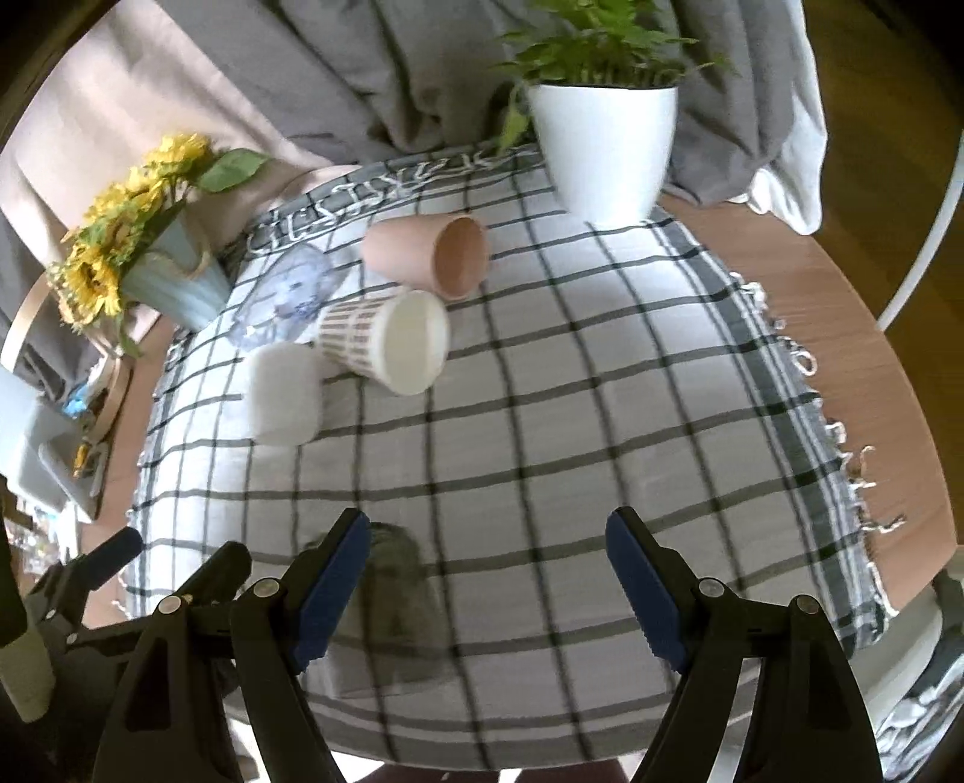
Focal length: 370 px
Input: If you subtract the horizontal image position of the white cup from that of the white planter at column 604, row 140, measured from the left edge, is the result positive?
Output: yes
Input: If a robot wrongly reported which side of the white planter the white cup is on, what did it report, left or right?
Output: right
